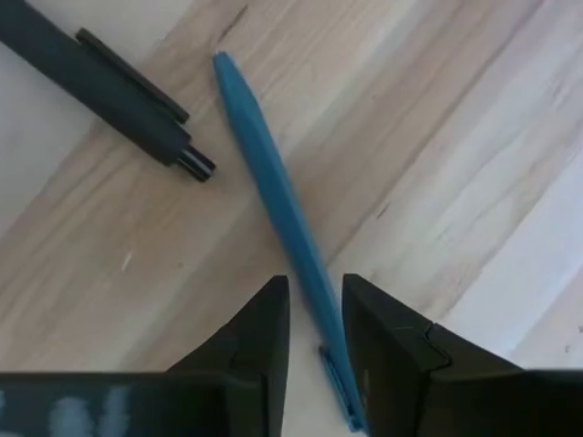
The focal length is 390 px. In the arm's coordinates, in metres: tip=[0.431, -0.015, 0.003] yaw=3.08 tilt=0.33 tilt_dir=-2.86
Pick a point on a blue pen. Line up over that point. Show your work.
Blue pen: at (276, 213)
Spot straight below the gripper: (303, 272)
Error right in the picture ≈ -0.009 m
Error up in the picture ≈ 0.018 m
Picture right, in the arm's axes = (cos(yaw), sin(yaw)) = (cos(3.08), sin(3.08)) = (-0.998, 0.062)
Picture up, in the arm's axes = (-sin(yaw), cos(yaw)) = (-0.062, -0.998)
Move = error right · picture right + error up · picture up = -0.009 · (-0.998, 0.062) + 0.018 · (-0.062, -0.998) = (0.008, -0.019) m
Target = tip + move = (0.431, -0.015) + (0.008, -0.019) = (0.439, -0.034) m
Distance to move = √(0.008² + (-0.019)²) = 0.021 m
Lined up before the move (within 0.02 m)? 0.021 ≥ 0.02, so no
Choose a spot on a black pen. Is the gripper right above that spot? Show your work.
Black pen: at (83, 74)
Spot straight below the gripper: (303, 272)
Error right in the picture ≈ -0.054 m
Error up in the picture ≈ 0.054 m
Picture right, in the arm's axes = (cos(yaw), sin(yaw)) = (cos(3.08), sin(3.08)) = (-0.998, 0.062)
Picture up, in the arm's axes = (-sin(yaw), cos(yaw)) = (-0.062, -0.998)
Move = error right · picture right + error up · picture up = -0.054 · (-0.998, 0.062) + 0.054 · (-0.062, -0.998) = (0.051, -0.057) m
Target = tip + move = (0.431, -0.015) + (0.051, -0.057) = (0.482, -0.072) m
Distance to move = √(0.051² + (-0.057)²) = 0.076 m
Lined up (within 0.02 m)? 0.076 ≥ 0.02, so no
